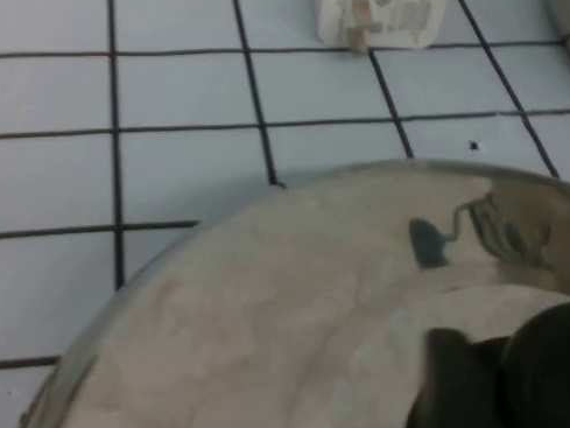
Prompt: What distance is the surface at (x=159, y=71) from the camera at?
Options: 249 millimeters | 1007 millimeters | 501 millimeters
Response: 249 millimeters

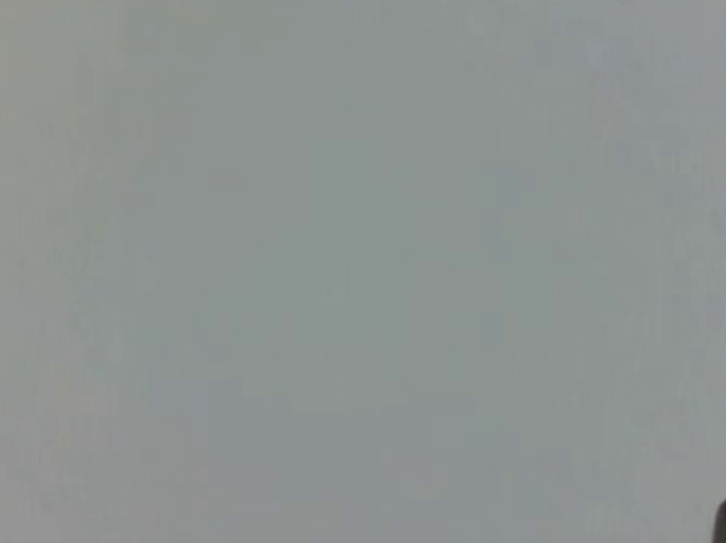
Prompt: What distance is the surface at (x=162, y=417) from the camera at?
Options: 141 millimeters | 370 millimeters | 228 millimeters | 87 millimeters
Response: 370 millimeters

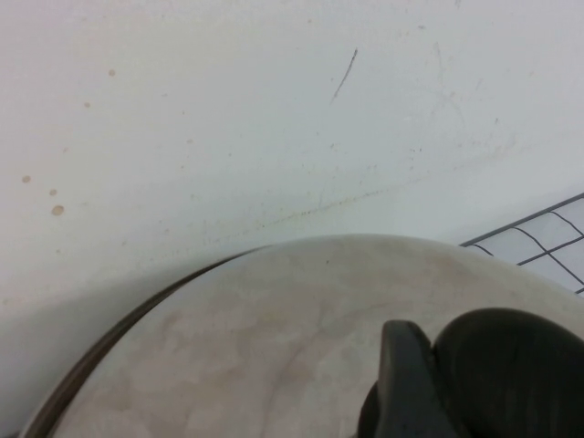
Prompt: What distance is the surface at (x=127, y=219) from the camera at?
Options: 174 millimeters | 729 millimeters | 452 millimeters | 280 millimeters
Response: 280 millimeters

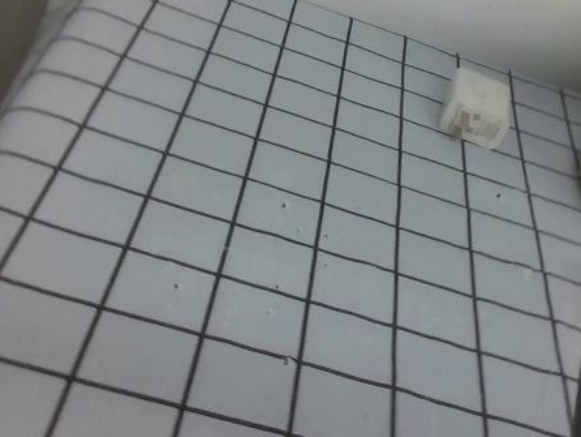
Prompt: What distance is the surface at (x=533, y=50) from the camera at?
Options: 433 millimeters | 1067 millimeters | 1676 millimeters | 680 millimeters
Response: 680 millimeters

